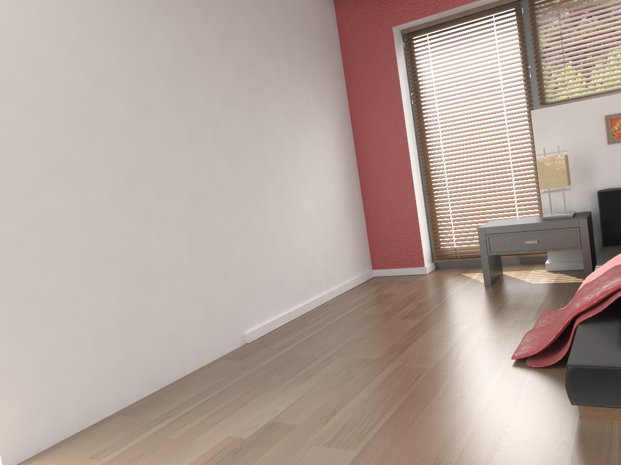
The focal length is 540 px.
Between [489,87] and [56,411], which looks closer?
[56,411]

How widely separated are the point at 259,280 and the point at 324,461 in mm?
1814

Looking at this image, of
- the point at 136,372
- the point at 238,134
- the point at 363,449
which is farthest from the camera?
the point at 238,134

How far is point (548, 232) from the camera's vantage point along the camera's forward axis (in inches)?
142

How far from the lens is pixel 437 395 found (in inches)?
83.5

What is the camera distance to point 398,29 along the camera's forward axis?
4585 millimetres

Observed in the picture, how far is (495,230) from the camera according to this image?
3.76 meters

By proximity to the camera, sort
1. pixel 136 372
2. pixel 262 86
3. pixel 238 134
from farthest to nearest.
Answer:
1. pixel 262 86
2. pixel 238 134
3. pixel 136 372

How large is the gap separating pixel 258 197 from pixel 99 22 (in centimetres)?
140

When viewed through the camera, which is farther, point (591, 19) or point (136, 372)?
point (591, 19)

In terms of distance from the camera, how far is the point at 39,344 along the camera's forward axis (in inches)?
86.1

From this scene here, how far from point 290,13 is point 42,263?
8.99 feet

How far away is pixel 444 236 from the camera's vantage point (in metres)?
4.71

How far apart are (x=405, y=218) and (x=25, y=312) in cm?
322

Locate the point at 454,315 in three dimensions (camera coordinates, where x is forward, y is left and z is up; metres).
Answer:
(3.23, -0.86, -0.50)

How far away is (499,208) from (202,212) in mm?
2553

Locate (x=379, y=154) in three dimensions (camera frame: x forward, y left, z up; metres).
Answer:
(4.70, -0.61, 0.69)

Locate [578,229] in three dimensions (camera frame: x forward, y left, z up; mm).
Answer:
(3495, -1740, 18)

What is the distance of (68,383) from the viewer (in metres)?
2.28

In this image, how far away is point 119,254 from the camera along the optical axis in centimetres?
256

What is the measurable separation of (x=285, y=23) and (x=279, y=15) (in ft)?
0.29

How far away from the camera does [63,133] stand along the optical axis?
236cm

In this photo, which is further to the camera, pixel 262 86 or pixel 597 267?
pixel 262 86
